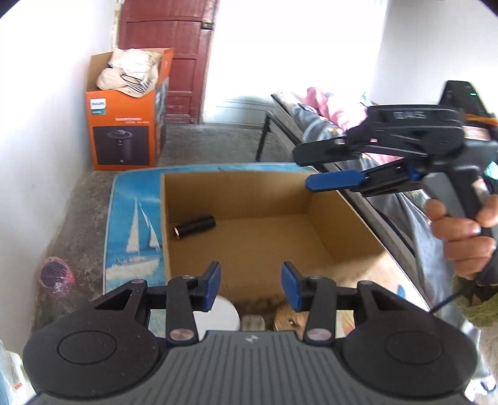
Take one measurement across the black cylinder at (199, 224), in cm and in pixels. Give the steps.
True span ~ 7.9 cm
Endpoints: (175, 233), (215, 219)
Span in pixels = sqrt((215 - 175)**2 + (233 - 219)**2) = 42 px
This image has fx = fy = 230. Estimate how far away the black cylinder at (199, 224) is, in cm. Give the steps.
Distance from the camera = focal length * true span / span in pixels = 230 * 7.9 / 42 = 43.3 cm
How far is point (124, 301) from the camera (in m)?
0.08
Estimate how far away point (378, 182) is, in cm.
20.1
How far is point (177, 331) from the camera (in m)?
0.06
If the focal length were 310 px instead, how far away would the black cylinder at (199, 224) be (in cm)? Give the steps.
Distance from the camera = focal length * true span / span in pixels = 310 * 7.9 / 42 = 58.3 cm
